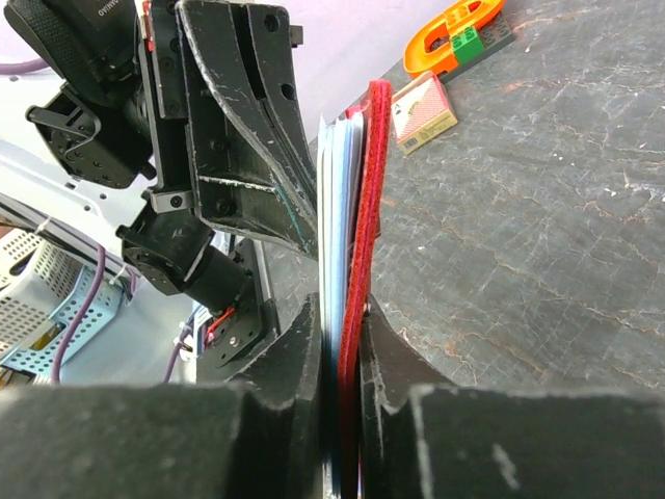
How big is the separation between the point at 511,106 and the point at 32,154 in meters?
0.45

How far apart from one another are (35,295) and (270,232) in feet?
2.29

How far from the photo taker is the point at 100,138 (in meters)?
0.29

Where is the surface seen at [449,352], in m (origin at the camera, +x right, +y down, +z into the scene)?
(0.081, 0.071, 0.307)

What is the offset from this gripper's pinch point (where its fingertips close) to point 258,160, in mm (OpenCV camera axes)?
(-35, -55, 42)

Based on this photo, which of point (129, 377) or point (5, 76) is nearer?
point (5, 76)

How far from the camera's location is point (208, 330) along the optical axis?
1.732ft

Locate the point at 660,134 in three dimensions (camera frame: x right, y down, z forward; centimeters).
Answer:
(22.5, -7.9, 29.9)

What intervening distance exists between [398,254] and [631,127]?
20.3 cm

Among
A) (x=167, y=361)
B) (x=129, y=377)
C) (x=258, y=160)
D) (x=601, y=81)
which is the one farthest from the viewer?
(x=129, y=377)

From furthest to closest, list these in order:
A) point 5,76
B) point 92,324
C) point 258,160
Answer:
point 92,324 > point 5,76 > point 258,160

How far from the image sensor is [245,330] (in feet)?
1.57

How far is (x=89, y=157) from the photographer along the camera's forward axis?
31.1 cm

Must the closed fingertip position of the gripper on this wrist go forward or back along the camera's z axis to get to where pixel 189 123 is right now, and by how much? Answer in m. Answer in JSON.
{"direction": "forward", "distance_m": 0.055}

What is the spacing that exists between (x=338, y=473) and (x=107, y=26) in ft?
0.84

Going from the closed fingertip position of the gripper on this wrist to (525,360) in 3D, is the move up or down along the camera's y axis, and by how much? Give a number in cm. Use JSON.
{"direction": "down", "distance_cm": 5.0}

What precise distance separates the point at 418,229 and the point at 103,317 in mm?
618

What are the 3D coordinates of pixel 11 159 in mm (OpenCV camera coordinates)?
(-293, -82, 418)

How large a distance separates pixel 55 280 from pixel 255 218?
2.289 feet

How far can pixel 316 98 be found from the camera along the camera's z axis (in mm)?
737

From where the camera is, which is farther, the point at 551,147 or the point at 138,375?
the point at 138,375

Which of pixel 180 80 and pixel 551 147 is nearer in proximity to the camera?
pixel 180 80

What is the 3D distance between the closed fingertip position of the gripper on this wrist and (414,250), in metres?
0.25

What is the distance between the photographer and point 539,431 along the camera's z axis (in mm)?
31

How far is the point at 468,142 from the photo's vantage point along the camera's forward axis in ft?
1.43

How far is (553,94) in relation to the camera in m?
0.40

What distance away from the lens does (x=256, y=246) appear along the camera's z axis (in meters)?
0.59
